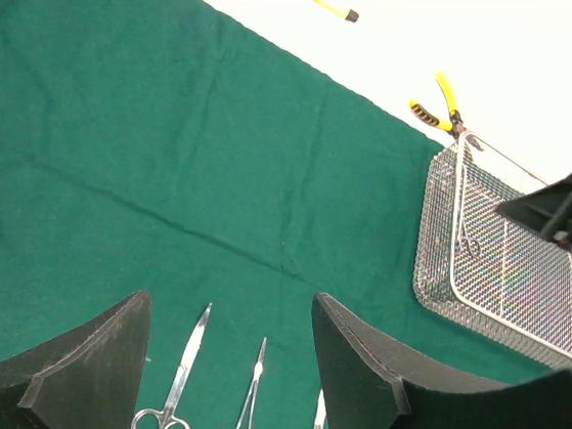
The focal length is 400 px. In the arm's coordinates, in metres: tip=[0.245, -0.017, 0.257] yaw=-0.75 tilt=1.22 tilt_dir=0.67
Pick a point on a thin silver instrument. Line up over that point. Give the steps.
Thin silver instrument: at (167, 420)
Going straight down, the gripper lands at: (138, 348)
Offset right in the image ≈ 0.030 m
Offset up in the image ≈ -0.062 m
Image right, in the arm's axes = (cos(yaw), sin(yaw)) = (cos(-0.75), sin(-0.75)) = (0.732, -0.682)
Image up, in the arm's axes = (-sin(yaw), cos(yaw)) = (0.682, 0.732)
Move = offset right × image right + offset up × image up = 0.030 × (0.732, -0.682) + (-0.062) × (0.682, 0.732) = (-0.020, -0.066) m
New position = tip + move = (0.245, -0.017) + (-0.020, -0.066) = (0.225, -0.083) m
Distance to move = √((-0.020)² + (-0.066)²) = 0.069 m
Lined up to begin with (within 0.02 m)? 0.069 ≥ 0.02, so no
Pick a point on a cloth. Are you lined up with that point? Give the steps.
Cloth: at (119, 147)
Going straight down, the gripper lands at: (138, 348)
Offset right in the image ≈ -0.037 m
Offset up in the image ≈ 0.198 m
Image right, in the arm's axes = (cos(yaw), sin(yaw)) = (cos(-0.75), sin(-0.75)) = (0.732, -0.682)
Image up, in the arm's axes = (-sin(yaw), cos(yaw)) = (0.682, 0.732)
Move = offset right × image right + offset up × image up = -0.037 × (0.732, -0.682) + 0.198 × (0.682, 0.732) = (0.108, 0.170) m
New position = tip + move = (0.245, -0.017) + (0.108, 0.170) = (0.353, 0.153) m
Distance to move = √(0.108² + 0.170²) = 0.201 m
Lined up (within 0.02 m)? 0.201 ≥ 0.02, so no
